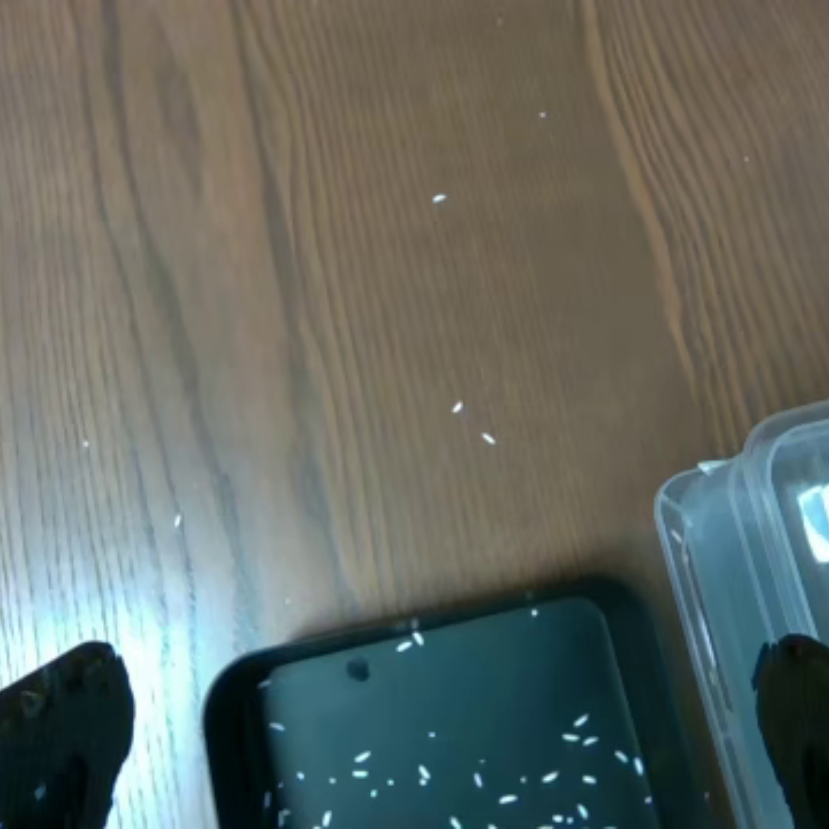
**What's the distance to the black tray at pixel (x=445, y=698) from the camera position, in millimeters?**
331 mm

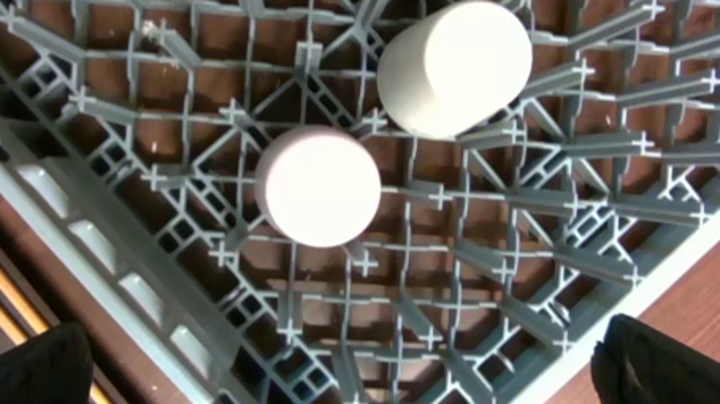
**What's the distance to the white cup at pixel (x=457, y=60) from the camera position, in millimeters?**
258 mm

